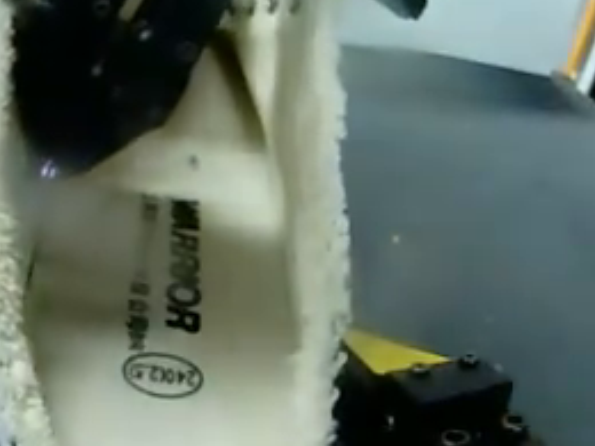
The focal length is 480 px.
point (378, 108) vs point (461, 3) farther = point (461, 3)
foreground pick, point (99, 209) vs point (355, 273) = point (99, 209)
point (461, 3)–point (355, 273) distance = 29.0 centimeters
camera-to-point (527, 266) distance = 20.7 centimeters
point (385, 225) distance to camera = 20.1 centimeters
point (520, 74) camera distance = 42.7 centimeters
